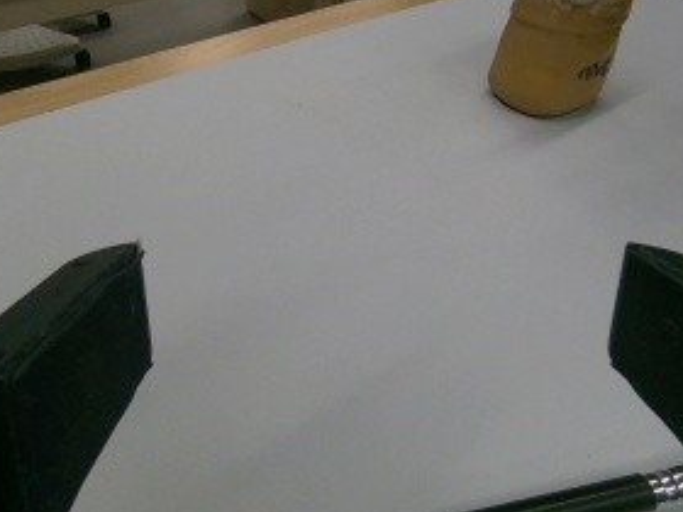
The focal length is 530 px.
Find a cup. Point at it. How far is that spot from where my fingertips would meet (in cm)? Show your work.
Where the fingertips would meet: at (370, 270), depth ≈ 11.4 cm
Cup: at (559, 37), depth ≈ 33.3 cm
Forward = object depth − fingertip depth = 33.3 − 11.4 = 21.9 cm
Right of the fingertips ≈ 13.9 cm
Down from the fingertips ≈ -13.3 cm
Total distance = √(forward² + right² + down²) = √(21.9² + 13.9² + (-13.3)²) = 29.1 cm
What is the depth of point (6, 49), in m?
1.626
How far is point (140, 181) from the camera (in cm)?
31.9
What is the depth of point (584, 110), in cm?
37.7
